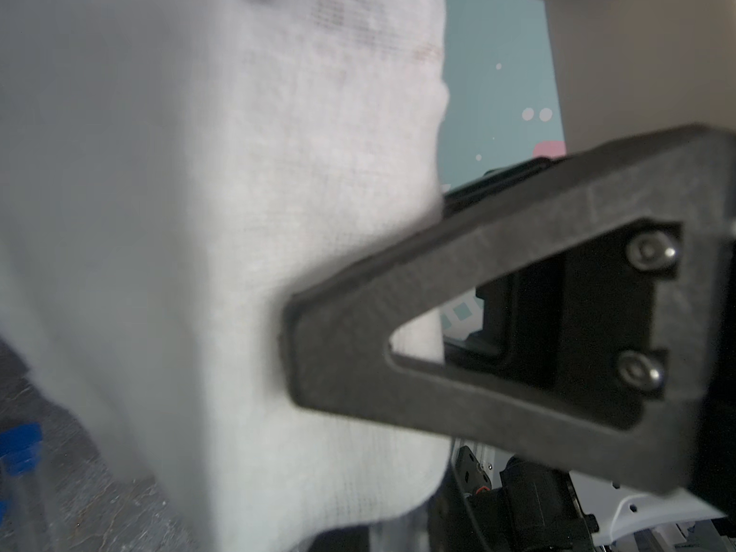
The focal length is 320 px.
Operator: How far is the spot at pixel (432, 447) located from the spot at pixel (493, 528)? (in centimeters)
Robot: 37.7 centimeters
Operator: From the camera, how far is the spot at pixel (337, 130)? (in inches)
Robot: 1.9 inches
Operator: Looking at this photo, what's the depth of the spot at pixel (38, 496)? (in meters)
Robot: 0.181 meters
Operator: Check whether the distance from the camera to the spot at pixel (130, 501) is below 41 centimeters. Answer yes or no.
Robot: yes
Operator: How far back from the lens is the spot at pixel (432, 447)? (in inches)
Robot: 2.5 inches
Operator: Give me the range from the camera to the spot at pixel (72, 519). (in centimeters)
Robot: 18.5 centimeters
